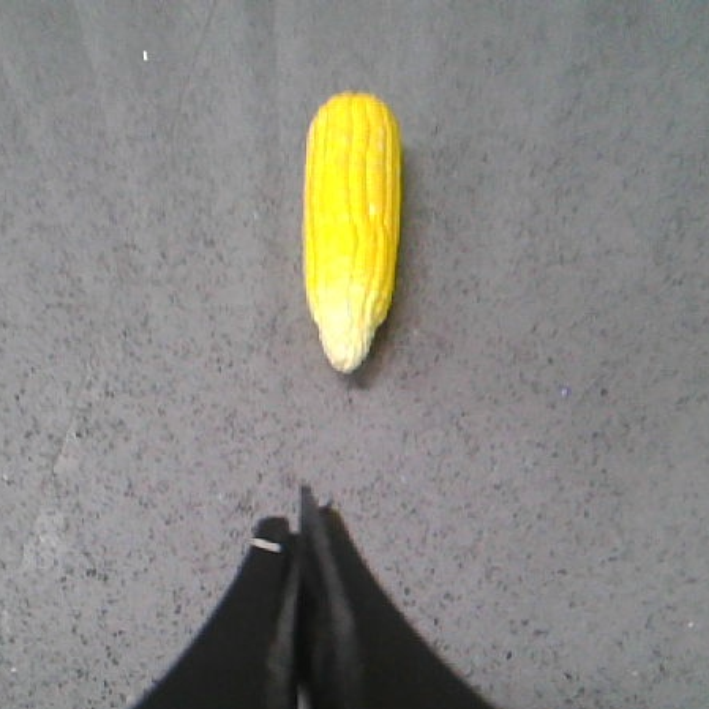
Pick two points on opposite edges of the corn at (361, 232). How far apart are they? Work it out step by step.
Real span ≈ 4.6 cm
Edge pixels: (303, 232), (398, 232)
Apparent span = 398 - 303 = 95 px
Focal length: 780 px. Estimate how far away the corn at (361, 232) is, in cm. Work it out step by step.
Distance from the camera = focal length × real span / apparent span = 780 × 4.6 / 95 = 37.8 cm
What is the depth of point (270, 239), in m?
0.421
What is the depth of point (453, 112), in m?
0.490
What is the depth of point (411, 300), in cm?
38.9
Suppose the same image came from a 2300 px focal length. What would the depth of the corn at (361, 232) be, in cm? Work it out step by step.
Distance from the camera = focal length × real span / apparent span = 2300 × 4.6 / 95 = 111.4 cm
